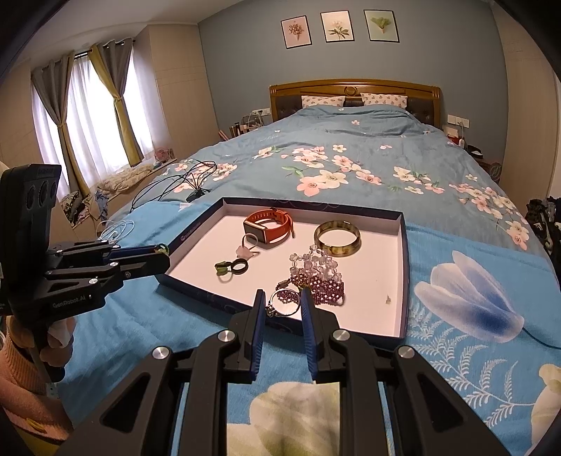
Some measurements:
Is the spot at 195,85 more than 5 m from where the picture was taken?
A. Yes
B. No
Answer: B
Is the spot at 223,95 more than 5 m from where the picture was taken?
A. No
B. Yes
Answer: A
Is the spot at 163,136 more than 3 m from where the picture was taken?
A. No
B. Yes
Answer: A
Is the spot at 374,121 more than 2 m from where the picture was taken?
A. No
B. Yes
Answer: A
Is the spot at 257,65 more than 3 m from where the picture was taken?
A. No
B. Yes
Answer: A
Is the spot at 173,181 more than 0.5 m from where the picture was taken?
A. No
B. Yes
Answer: B
